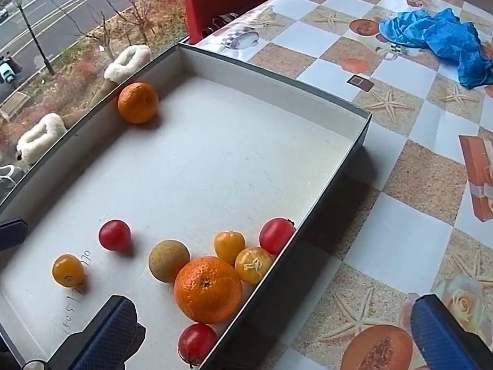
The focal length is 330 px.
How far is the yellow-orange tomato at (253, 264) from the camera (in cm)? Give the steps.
True size ≈ 2.0 cm
Opposite edges: (238, 254), (265, 272)
Size in pixels = √((265 − 238)² + (272 − 254)²) = 32 px
Distance = focal length × true size / size in pixels = 330 × 2.0 / 32 = 20.6 cm
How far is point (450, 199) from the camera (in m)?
0.233
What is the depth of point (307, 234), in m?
0.224
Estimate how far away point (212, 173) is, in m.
0.249
